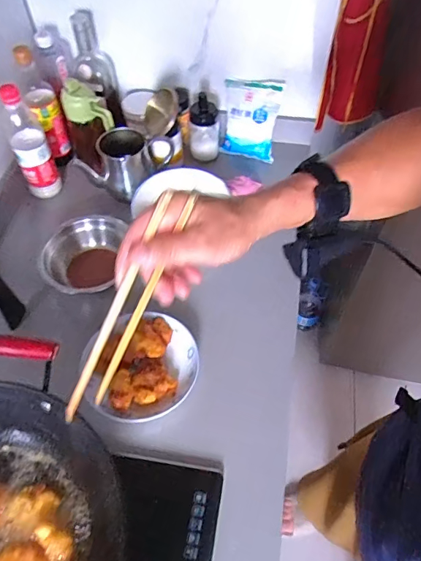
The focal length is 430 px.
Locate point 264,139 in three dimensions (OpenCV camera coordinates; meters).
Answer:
(0.124, -0.322, 0.999)

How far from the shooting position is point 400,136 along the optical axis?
39.6 centimetres

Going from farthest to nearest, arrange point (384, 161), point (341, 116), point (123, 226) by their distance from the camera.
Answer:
point (341, 116)
point (123, 226)
point (384, 161)

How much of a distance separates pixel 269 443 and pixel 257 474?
97 mm

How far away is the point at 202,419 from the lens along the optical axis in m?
1.298

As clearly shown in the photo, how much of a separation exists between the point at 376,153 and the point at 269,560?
118.6 cm

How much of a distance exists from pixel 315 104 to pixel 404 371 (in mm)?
840

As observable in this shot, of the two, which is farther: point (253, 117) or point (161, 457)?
point (253, 117)

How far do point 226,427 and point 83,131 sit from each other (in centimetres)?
92.2

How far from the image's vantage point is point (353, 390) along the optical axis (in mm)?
1366

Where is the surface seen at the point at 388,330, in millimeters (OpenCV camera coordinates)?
(524, 148, 1268)

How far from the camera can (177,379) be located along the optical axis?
0.660 meters

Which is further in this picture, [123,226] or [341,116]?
[341,116]

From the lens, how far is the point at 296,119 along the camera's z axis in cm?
98.6

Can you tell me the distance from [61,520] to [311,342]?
1.020 meters

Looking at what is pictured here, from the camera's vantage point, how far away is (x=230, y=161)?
3.374 ft

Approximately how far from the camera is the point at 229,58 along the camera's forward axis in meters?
1.106

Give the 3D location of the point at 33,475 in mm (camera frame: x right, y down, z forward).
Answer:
(-209, 231, 511)

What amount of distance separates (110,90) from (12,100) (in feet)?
0.788

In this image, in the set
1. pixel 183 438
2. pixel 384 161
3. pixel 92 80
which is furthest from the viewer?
pixel 183 438

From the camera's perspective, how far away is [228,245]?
1.223 ft

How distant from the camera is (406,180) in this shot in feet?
1.350

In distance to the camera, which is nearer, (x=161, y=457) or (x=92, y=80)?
(x=161, y=457)
